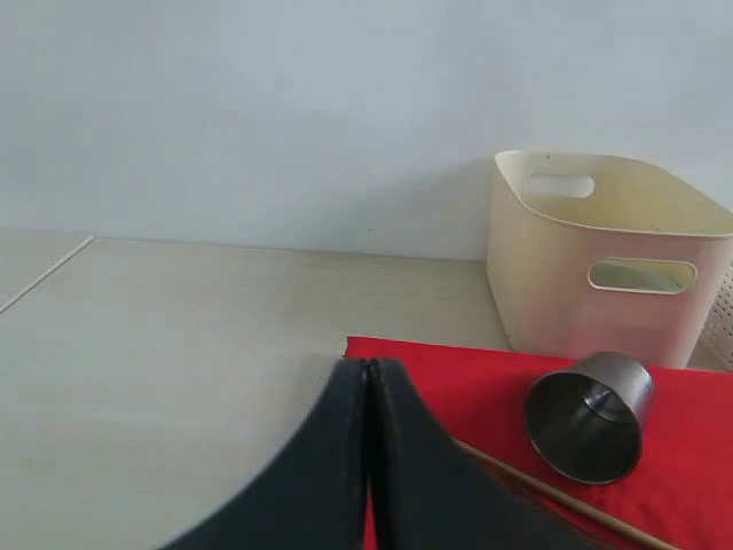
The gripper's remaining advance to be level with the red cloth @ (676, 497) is 6.8 in.
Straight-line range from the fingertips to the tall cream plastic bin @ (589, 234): 13.7 in.
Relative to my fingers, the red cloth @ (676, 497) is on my right.
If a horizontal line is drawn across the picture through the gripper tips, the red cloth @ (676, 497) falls below it.
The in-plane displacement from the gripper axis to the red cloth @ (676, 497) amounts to 7.5 in to the right and 7.6 in down.
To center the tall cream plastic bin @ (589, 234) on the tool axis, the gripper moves 6.5 in to the right and 2.6 in down.
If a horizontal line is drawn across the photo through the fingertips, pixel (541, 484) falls below it.
